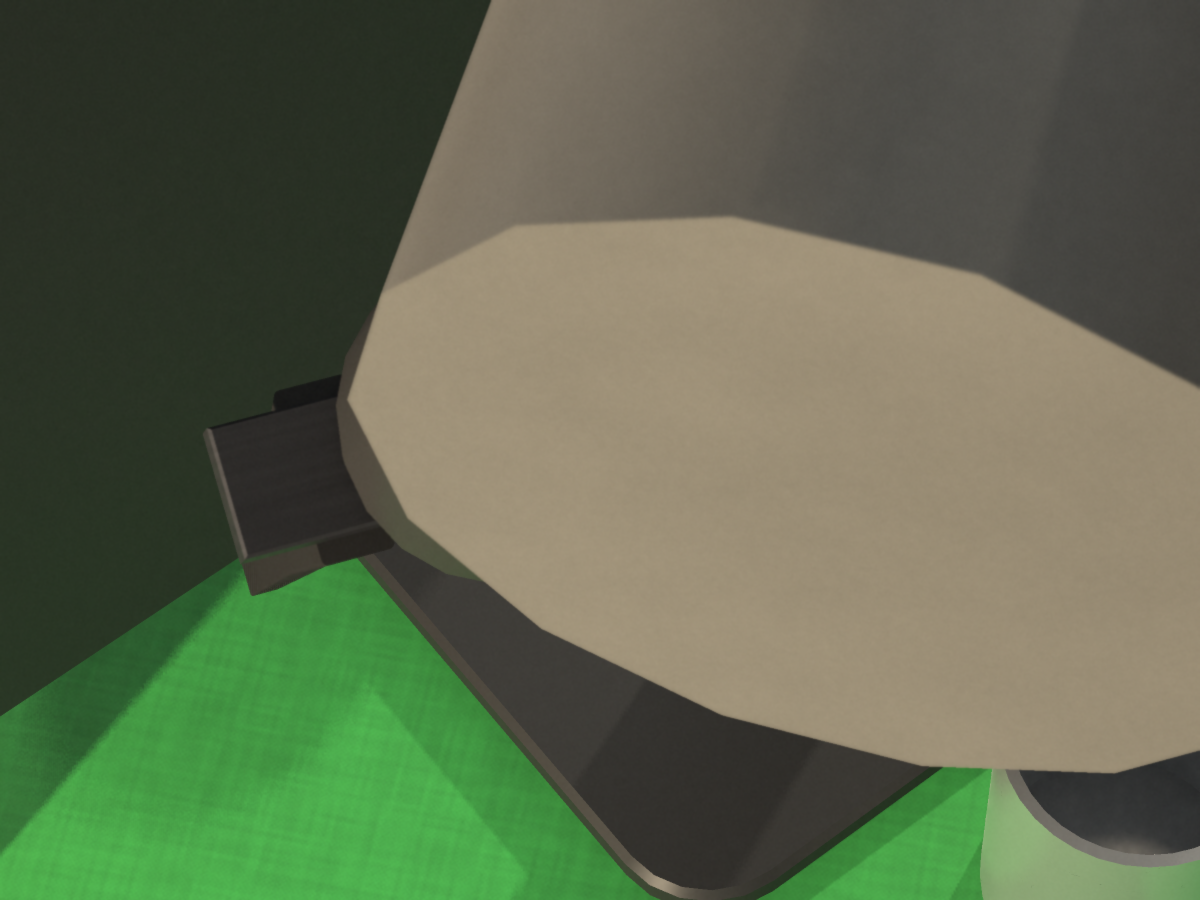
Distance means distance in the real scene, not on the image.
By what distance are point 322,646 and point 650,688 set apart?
85 mm

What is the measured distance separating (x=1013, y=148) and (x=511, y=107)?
0.05 meters

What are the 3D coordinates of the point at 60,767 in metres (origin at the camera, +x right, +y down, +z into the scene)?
(-0.134, 0.079, 1.011)

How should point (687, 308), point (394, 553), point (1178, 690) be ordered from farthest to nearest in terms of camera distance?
point (394, 553)
point (1178, 690)
point (687, 308)

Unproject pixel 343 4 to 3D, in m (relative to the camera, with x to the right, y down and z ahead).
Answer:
(-0.047, -0.081, 0.743)

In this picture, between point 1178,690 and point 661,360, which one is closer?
point 661,360

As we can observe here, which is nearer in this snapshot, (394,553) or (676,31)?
(676,31)

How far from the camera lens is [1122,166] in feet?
1.25

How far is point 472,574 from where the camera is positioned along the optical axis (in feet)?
1.97

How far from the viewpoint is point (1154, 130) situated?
0.38 metres

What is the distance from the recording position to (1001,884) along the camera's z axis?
96.0 cm

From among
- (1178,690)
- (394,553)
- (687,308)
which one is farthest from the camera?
(394,553)

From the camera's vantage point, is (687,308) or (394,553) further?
(394,553)

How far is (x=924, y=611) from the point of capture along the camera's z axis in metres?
0.43

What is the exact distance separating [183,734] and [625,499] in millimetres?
603

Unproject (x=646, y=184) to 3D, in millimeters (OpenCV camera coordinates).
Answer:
(4, -25, 380)

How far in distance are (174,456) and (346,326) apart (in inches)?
1.73

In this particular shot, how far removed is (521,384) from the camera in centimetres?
41.0

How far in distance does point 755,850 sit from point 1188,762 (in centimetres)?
10.8

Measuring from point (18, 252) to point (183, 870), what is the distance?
29.7 cm

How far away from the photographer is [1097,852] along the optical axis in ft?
2.98

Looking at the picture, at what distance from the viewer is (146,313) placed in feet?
2.54

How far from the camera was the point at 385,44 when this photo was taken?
0.76 meters
